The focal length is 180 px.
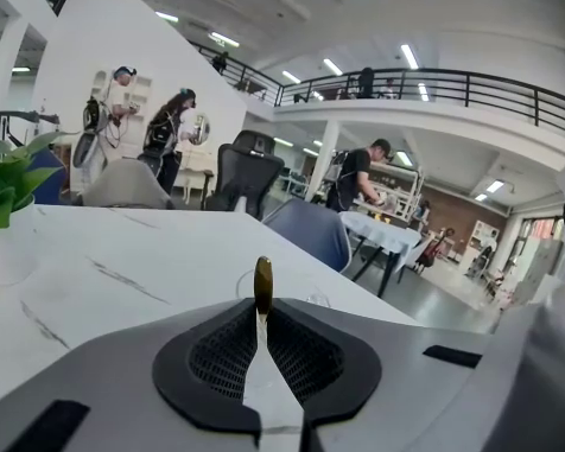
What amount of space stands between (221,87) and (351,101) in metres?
2.44

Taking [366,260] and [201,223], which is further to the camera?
[366,260]

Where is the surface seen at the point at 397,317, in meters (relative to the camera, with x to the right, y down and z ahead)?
(0.217, 0.172, 0.299)

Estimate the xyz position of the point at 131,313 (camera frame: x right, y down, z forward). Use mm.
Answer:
(-166, 104, 151)

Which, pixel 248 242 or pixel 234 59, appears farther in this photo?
pixel 234 59

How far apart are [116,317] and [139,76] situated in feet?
10.61

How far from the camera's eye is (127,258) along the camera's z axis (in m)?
0.22

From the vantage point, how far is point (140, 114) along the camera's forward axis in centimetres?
182.8

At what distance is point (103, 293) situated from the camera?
151 millimetres

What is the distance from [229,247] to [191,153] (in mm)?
2874

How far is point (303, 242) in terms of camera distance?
0.83 meters

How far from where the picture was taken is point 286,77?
4365 mm

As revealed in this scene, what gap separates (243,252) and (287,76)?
5.97m

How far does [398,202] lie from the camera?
2.94 m

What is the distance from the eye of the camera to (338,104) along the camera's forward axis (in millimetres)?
3113

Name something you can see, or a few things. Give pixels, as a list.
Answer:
- clear glass cup (313, 297)
- slim spoon (262, 277)

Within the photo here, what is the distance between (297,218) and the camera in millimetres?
846

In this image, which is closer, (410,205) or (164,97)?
(164,97)
